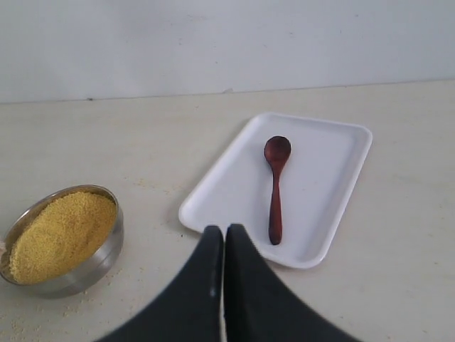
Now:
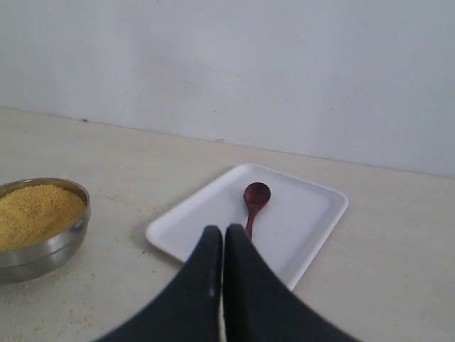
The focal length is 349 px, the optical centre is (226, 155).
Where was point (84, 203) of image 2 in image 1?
[114, 204]
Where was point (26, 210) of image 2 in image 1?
[64, 222]
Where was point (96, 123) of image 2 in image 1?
[102, 100]
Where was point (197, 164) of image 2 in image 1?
[212, 125]
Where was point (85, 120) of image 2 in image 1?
[91, 99]
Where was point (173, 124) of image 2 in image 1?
[178, 84]
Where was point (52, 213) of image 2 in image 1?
[87, 220]
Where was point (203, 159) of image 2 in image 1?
[216, 117]
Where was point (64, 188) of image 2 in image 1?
[91, 192]
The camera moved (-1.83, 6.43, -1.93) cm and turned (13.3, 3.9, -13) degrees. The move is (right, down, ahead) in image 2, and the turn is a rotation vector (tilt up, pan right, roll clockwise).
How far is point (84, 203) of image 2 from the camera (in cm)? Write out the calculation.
Match in image 1: (114, 204)
Lens distortion: small
Without the rotation = (114, 204) rotated by (-13.3, -3.9, 13) degrees = (62, 260)
Disparity in y = 260 - 203 = 57 px
Pixels from centre = 260 - 155 = 105 px
Depth = (focal length × move down - pixels from centre × move ahead) / disparity = (349 × 6.43 - 105 × (-1.93)) / 57 = (2244.07 - (-202.65)) / 57 = 2446.72 / 57 = 42.9 cm
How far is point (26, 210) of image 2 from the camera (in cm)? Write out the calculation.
Match in image 1: (64, 222)
Lens distortion: small
Without the rotation = (64, 222) rotated by (-13.3, -3.9, 13) degrees = (1, 269)
Disparity in y = 269 - 210 = 59 px
Pixels from centre = 269 - 155 = 114 px
Depth = (focal length × move down - pixels from centre × move ahead) / disparity = (349 × 6.43 - 114 × (-1.93)) / 59 = (2244.07 - (-220.02)) / 59 = 2464.09 / 59 = 41.8 cm
